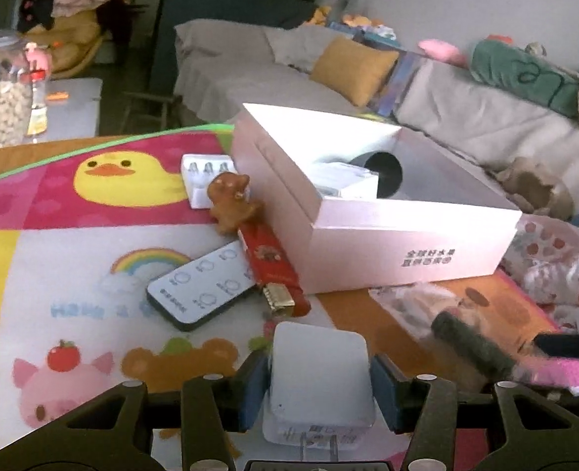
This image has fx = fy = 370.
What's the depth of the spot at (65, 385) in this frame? 137 mm
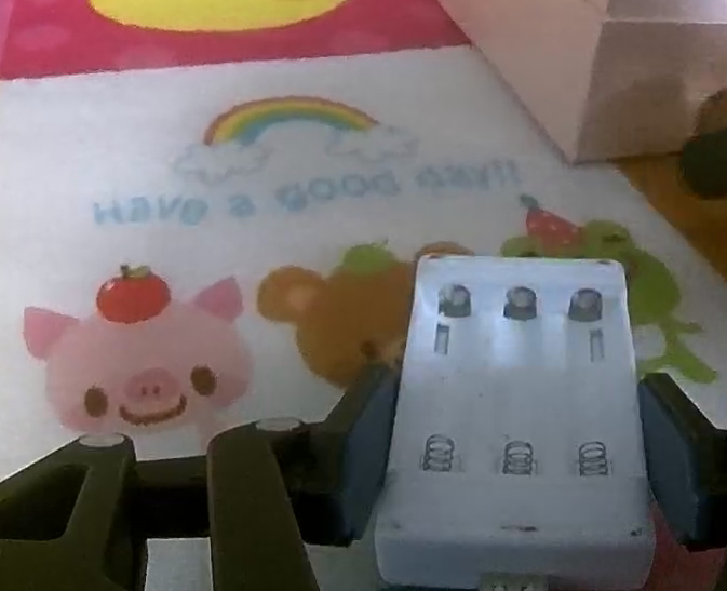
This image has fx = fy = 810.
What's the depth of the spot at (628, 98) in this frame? 233 mm
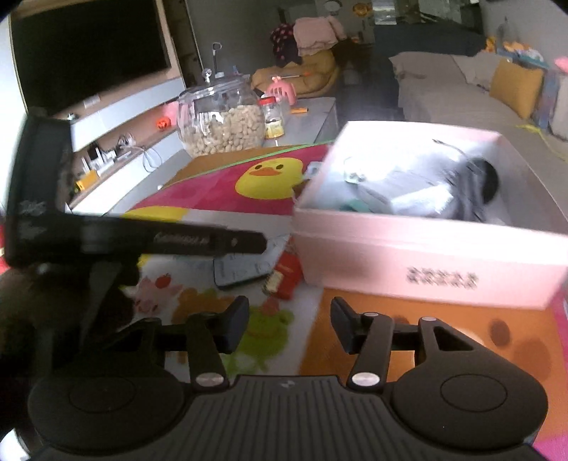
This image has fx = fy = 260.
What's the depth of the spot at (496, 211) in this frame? 210 mm
